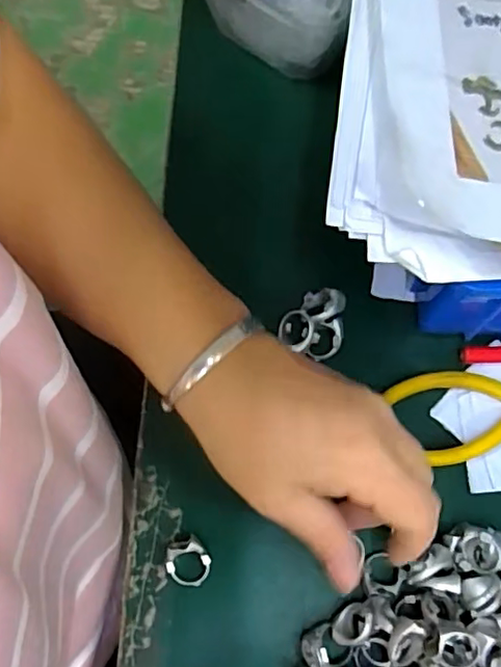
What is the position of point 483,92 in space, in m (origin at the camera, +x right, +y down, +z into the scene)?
(0.085, -0.082, 0.244)

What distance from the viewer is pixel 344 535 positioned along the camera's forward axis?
0.822 feet

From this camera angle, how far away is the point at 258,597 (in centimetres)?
28.2

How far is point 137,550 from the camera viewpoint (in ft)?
0.967

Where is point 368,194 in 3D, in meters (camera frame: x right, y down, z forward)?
(0.044, -0.047, 0.243)

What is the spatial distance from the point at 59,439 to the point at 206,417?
59 millimetres

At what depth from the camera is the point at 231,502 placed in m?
0.302

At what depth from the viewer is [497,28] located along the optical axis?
0.257 m

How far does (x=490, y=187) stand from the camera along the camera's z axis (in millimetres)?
225

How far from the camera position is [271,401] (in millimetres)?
234

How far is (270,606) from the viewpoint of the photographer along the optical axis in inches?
11.04

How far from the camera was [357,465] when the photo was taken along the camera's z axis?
22.8 cm

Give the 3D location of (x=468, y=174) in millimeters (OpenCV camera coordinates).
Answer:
(76, -50, 227)
